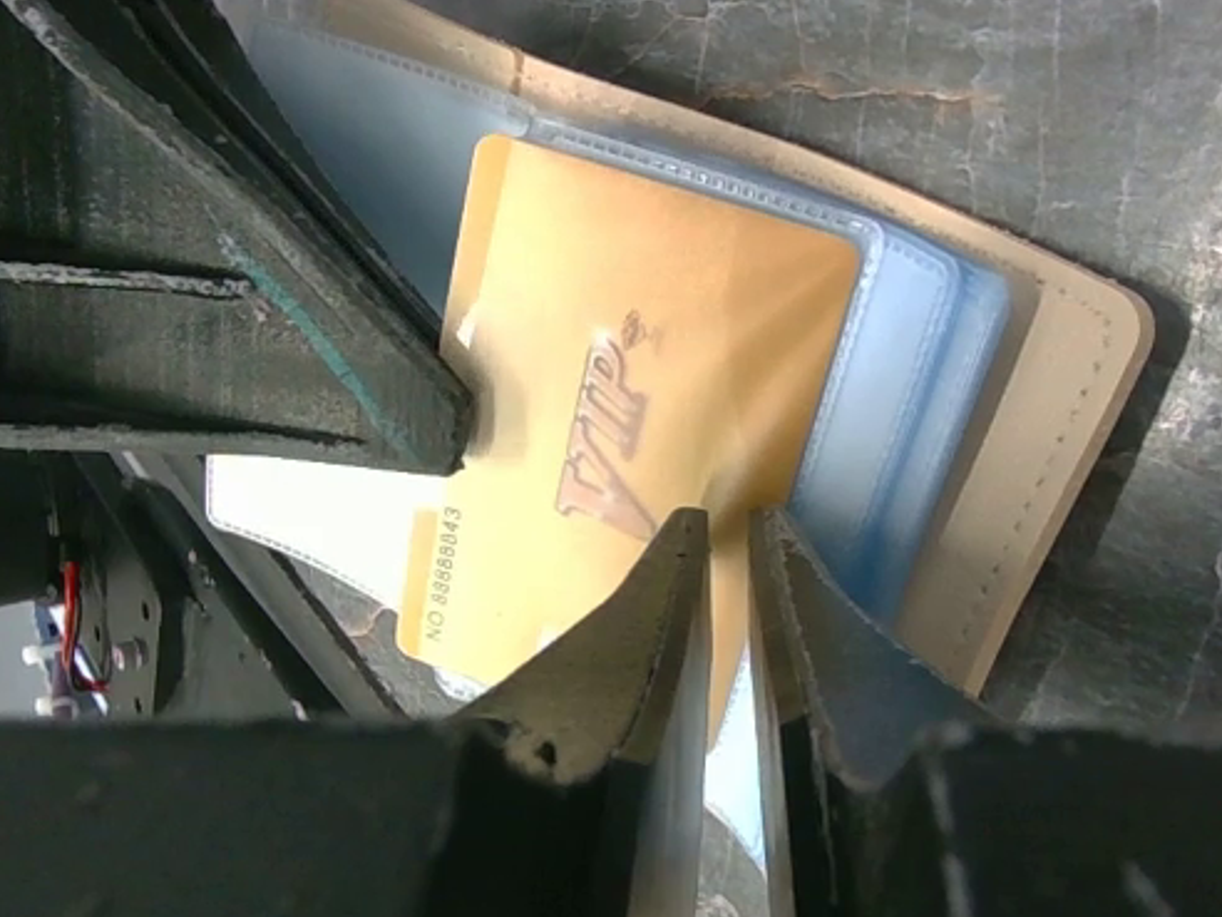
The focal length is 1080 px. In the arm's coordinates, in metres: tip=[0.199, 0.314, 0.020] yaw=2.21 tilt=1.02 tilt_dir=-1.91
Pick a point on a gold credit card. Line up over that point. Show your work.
Gold credit card: at (649, 391)
Where the gripper would land: (792, 515)
Offset right in the image ≈ -0.006 m
Offset up in the image ≈ 0.020 m
Image right, in the arm's axes = (cos(yaw), sin(yaw)) = (cos(2.21), sin(2.21)) = (-0.597, 0.803)
Image up, in the arm's axes = (-sin(yaw), cos(yaw)) = (-0.803, -0.597)
Move = offset right · image right + offset up · image up = -0.006 · (-0.597, 0.803) + 0.020 · (-0.803, -0.597) = (-0.012, -0.017) m
Target = tip + move = (0.199, 0.314) + (-0.012, -0.017) = (0.187, 0.297) m
Distance to move = √((-0.012)² + (-0.017)²) = 0.021 m
Already lined up (within 0.02 m)? 0.021 ≥ 0.02, so no
